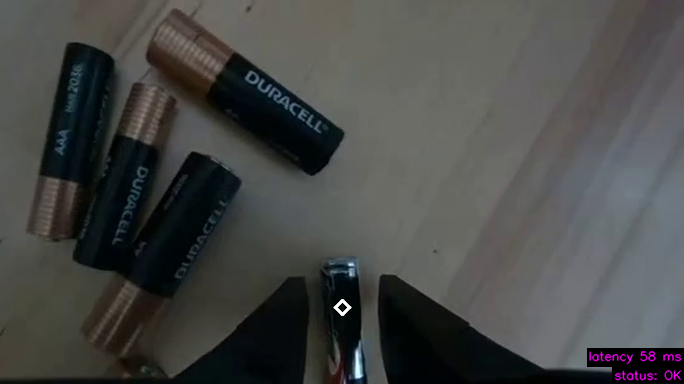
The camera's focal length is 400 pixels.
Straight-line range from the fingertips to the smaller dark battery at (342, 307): 0.3 inches.
